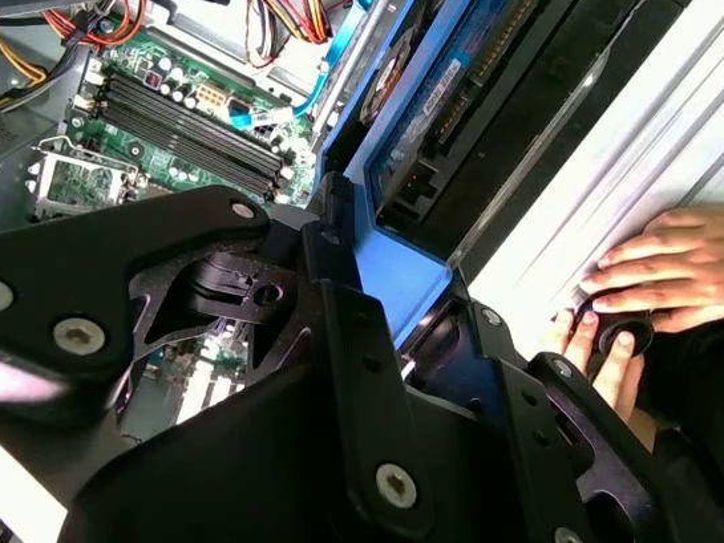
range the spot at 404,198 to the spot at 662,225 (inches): 15
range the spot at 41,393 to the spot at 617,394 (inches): 20
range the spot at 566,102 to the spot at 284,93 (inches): 11
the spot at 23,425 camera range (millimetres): 64
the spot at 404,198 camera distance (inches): 6
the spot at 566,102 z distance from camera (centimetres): 13
